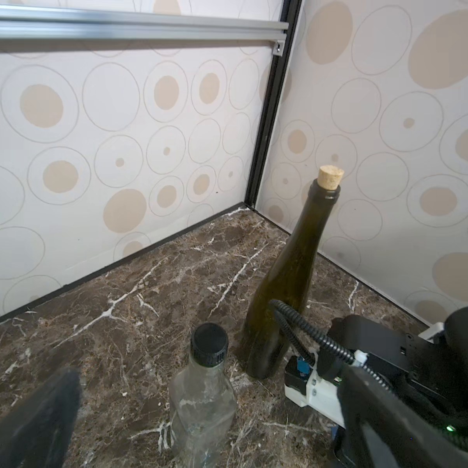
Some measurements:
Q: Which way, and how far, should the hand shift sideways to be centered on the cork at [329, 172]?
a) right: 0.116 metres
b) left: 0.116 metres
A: a
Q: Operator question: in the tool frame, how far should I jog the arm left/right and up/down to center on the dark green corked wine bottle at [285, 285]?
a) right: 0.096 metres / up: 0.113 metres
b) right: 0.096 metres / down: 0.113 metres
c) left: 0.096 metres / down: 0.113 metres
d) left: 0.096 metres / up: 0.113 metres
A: b
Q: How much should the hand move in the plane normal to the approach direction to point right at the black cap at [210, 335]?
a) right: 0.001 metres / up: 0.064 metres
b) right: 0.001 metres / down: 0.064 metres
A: b
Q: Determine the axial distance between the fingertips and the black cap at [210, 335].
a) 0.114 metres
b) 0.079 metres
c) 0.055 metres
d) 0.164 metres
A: b
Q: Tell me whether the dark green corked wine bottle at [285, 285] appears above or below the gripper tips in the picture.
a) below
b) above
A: b
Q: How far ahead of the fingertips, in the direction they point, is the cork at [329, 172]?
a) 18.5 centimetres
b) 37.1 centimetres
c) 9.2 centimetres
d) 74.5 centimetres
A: a
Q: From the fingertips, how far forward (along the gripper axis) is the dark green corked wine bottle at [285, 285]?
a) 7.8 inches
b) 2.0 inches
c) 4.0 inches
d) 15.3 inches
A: a
